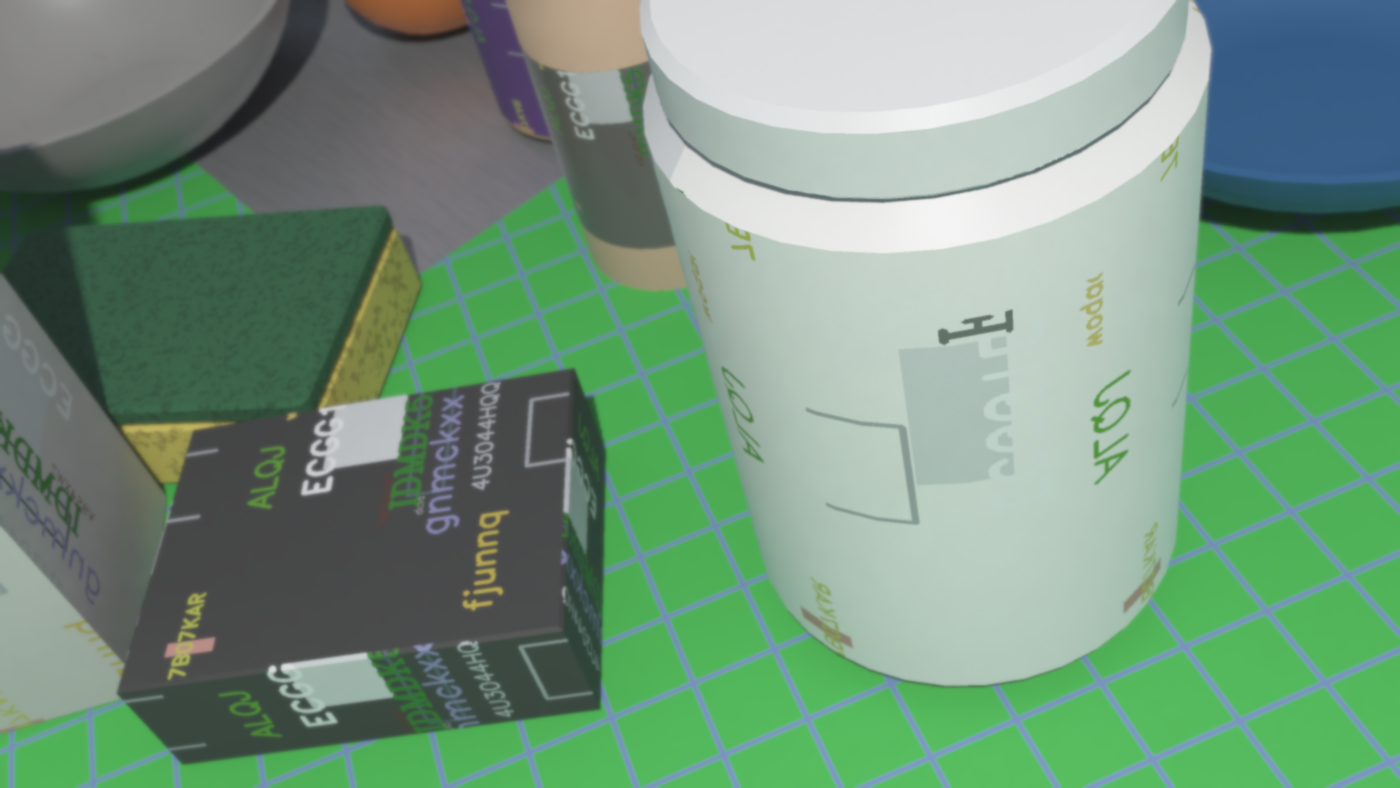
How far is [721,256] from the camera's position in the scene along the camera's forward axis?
0.718 feet

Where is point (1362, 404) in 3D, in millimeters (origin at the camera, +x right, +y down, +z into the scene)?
(146, 2, 315)

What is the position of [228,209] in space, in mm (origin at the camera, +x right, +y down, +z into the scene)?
(-150, -59, 453)

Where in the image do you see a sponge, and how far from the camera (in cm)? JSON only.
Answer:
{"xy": [219, 316], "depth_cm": 36.8}

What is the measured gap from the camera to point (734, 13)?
0.212 m

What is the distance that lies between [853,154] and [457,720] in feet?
0.539

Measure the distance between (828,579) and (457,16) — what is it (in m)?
0.282

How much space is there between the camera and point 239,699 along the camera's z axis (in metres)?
0.292

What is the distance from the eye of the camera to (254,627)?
0.960 feet

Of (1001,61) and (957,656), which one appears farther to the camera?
(957,656)

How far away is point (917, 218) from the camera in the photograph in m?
0.198

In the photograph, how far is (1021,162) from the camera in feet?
0.635

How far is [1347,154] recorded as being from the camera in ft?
1.194

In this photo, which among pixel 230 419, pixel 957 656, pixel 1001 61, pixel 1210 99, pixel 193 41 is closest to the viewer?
pixel 1001 61

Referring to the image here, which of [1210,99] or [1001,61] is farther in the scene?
[1210,99]

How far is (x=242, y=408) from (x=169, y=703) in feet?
0.257

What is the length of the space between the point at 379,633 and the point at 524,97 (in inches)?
7.76

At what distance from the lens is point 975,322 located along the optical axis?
20.8 centimetres
